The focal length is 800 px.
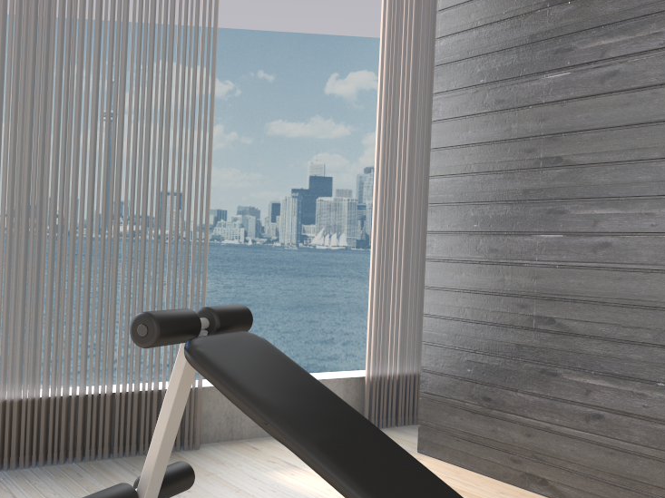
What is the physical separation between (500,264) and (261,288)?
29635 millimetres

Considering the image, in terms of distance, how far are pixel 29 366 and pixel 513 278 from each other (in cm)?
195

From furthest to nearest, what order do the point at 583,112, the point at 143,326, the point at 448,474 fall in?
the point at 448,474
the point at 583,112
the point at 143,326

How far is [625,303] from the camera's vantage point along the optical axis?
112 inches

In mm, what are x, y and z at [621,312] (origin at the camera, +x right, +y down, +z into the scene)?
(1018, 224, 2855)

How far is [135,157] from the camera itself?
11.1 feet

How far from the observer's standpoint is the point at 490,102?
3406 millimetres

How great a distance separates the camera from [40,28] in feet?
10.2

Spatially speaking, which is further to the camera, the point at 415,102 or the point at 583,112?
the point at 415,102

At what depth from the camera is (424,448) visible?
3.65 meters

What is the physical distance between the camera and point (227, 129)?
107 feet

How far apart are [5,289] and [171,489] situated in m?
1.34

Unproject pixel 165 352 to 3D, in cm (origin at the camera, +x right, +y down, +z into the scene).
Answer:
(-72, 45, 345)

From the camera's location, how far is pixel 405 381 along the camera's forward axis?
4.28 metres

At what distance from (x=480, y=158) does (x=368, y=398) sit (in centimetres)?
140

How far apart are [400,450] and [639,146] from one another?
1.54m

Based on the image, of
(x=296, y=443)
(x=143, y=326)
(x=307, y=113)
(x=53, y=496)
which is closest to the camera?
(x=296, y=443)

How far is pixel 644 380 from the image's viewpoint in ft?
9.11

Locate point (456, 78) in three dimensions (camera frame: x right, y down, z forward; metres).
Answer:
(0.55, -0.75, 3.58)

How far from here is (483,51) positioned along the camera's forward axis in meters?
3.45

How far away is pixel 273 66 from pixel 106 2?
30.2 metres

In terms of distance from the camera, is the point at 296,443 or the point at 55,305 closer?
the point at 296,443

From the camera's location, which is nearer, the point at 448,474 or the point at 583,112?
the point at 583,112
